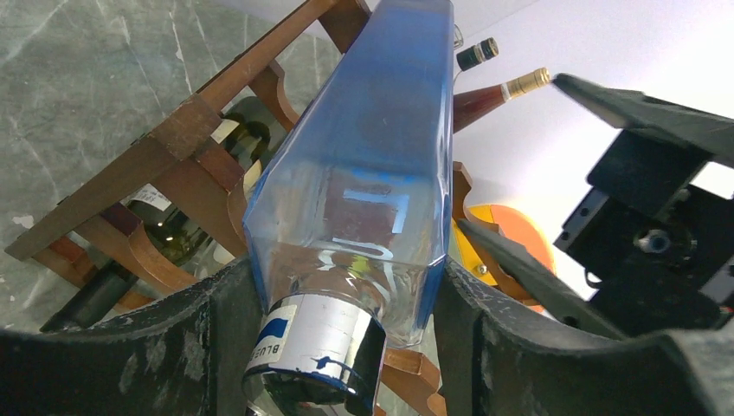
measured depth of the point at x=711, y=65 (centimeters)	66
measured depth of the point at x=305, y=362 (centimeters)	9
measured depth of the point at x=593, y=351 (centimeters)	4
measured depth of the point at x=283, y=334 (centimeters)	9
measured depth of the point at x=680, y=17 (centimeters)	67
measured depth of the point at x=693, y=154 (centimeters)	20
